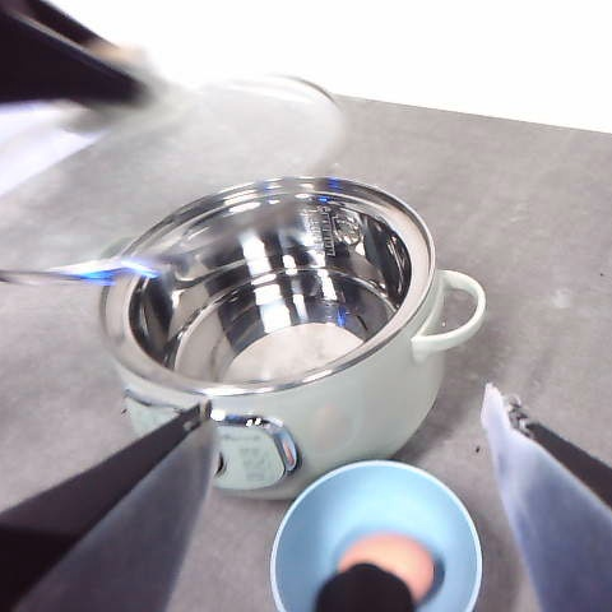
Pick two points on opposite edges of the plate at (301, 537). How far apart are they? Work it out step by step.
Real size: about 11.8 cm
Opposite edges: (276, 536), (478, 536)
Size in the image = 478 - 276 = 202 px
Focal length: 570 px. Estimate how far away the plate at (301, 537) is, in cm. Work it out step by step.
Depth = focal length * real size / size in the image = 570 * 11.8 / 202 = 33.3 cm
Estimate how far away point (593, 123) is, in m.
0.755
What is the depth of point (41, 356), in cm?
55.7
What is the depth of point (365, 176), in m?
0.739
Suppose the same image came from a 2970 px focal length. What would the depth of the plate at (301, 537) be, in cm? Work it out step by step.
Depth = focal length * real size / size in the image = 2970 * 11.8 / 202 = 173.5 cm
